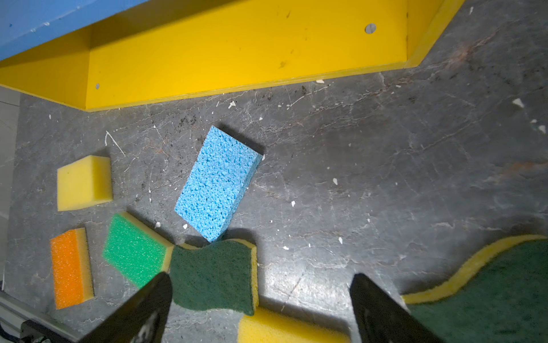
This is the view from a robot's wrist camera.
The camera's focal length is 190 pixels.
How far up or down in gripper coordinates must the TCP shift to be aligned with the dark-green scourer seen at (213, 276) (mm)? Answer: It's 111 mm down in the gripper's frame.
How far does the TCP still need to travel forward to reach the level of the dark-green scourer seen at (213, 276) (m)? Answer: Roughly 0.084 m.
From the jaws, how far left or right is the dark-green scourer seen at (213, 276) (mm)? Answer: 53 mm left, more or less.
